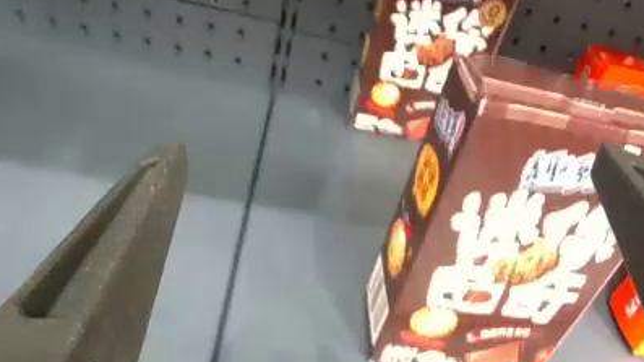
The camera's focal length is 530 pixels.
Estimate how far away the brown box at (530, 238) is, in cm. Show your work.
True size ≈ 9.5 cm
Opposite edges: (405, 190), (614, 270)
Apparent size = √((614 − 405)² + (270 − 190)²) = 224 px
Depth = focal length × true size ÷ apparent size = 530 × 9.5 ÷ 224 = 22.5 cm
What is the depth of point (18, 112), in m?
0.340
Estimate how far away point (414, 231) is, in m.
0.221
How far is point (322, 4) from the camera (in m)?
0.407
